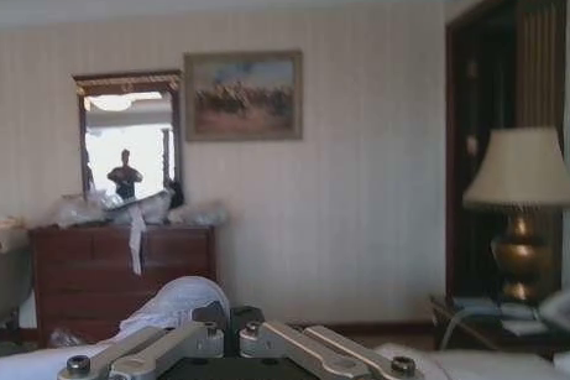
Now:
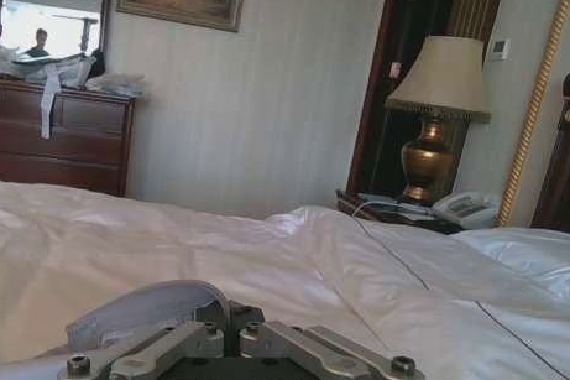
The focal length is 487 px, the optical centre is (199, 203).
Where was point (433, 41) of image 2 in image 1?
[499, 135]
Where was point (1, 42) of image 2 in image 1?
[91, 186]
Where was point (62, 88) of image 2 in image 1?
[147, 226]
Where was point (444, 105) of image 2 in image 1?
[526, 201]
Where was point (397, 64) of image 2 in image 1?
[473, 140]
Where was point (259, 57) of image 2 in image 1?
[327, 159]
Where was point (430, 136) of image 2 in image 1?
[520, 230]
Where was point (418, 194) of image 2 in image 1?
[521, 292]
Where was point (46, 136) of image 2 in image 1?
[138, 272]
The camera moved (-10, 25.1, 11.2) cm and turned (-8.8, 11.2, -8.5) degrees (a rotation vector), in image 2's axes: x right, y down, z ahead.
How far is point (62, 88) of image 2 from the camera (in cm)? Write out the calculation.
Match in image 1: (147, 226)
Lens distortion: small
Without the rotation = (147, 226) rotated by (8.8, -11.2, 8.5) degrees = (50, 135)
Disparity in y = 135 - 88 = 47 px
Pixels from centre = 135 - 203 = -68 px
Depth = (focal length * move down - pixels from centre * move ahead) / disparity = (487 * 25.1 - (-68) * 11.2) / 47 = (12223.7 - (-761.6)) / 47 = 12985.3 / 47 = 276.3 cm
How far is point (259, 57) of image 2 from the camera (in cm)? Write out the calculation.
Match in image 1: (327, 159)
Lens distortion: small
Without the rotation = (327, 159) rotated by (8.8, -11.2, 8.5) degrees = (241, 97)
Disparity in y = 97 - 57 = 40 px
Pixels from centre = 97 - 203 = -106 px
Depth = (focal length * move down - pixels from centre * move ahead) / disparity = (487 * 25.1 - (-106) * 11.2) / 40 = (12223.7 - (-1187.2)) / 40 = 13410.9 / 40 = 335.3 cm
